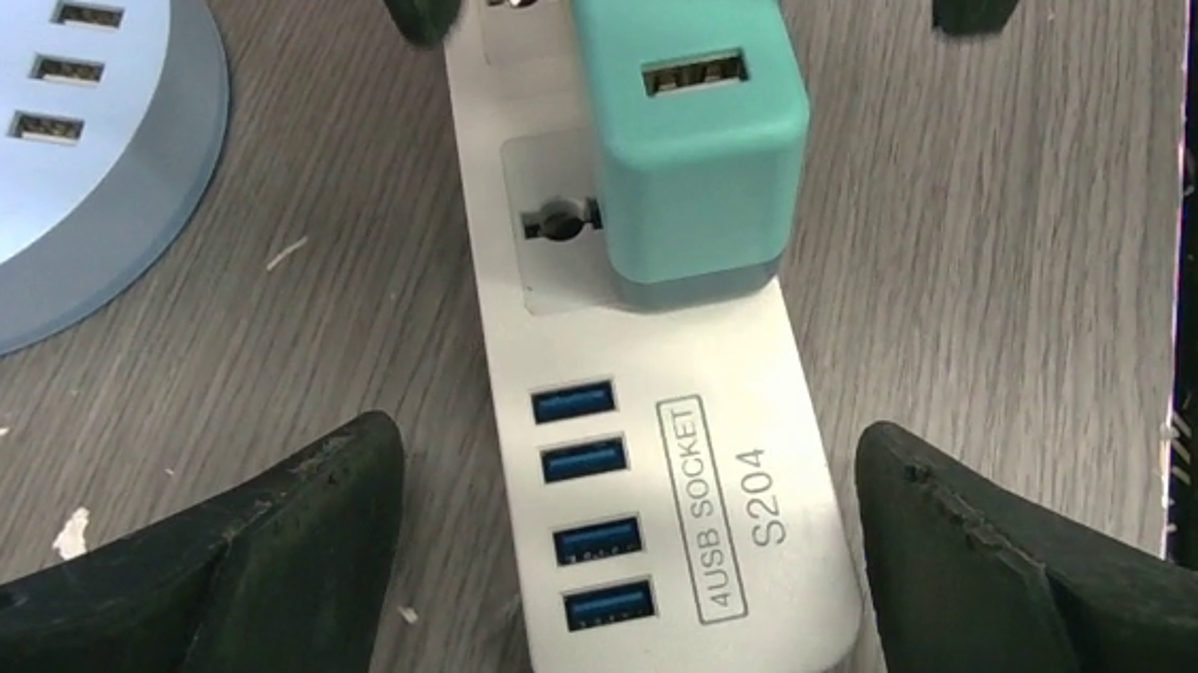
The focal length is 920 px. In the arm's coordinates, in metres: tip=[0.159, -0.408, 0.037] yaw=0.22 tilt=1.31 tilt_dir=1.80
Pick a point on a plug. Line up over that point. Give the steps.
Plug: at (697, 90)
Going straight down, the gripper lands at: (627, 438)
Gap right in the picture ≈ 0.010 m
Gap up in the picture ≈ 0.025 m
Picture right, in the arm's axes = (cos(yaw), sin(yaw)) = (cos(0.22), sin(0.22)) = (0.976, 0.218)
Picture up, in the arm's axes = (-sin(yaw), cos(yaw)) = (-0.218, 0.976)
Move = gap right × picture right + gap up × picture up = 0.010 × (0.976, 0.218) + 0.025 × (-0.218, 0.976) = (0.004, 0.027) m
New position = tip + move = (0.159, -0.408) + (0.004, 0.027) = (0.163, -0.381) m
Distance to move = √(0.004² + 0.027²) = 0.027 m
Already lined up (within 0.02 m)? 0.027 ≥ 0.02, so no
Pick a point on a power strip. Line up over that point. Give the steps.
Power strip: at (691, 597)
Going straight down, the gripper lands at: (627, 438)
Gap right in the picture ≈ 0.009 m
Gap up in the picture ≈ -0.027 m
Picture right, in the arm's axes = (cos(yaw), sin(yaw)) = (cos(0.22), sin(0.22)) = (0.976, 0.218)
Picture up, in the arm's axes = (-sin(yaw), cos(yaw)) = (-0.218, 0.976)
Move = gap right × picture right + gap up × picture up = 0.009 × (0.976, 0.218) + (-0.027) × (-0.218, 0.976) = (0.015, -0.024) m
New position = tip + move = (0.159, -0.408) + (0.015, -0.024) = (0.174, -0.432) m
Distance to move = √(0.015² + (-0.024)²) = 0.028 m
Already lined up (within 0.02 m)? 0.028 ≥ 0.02, so no
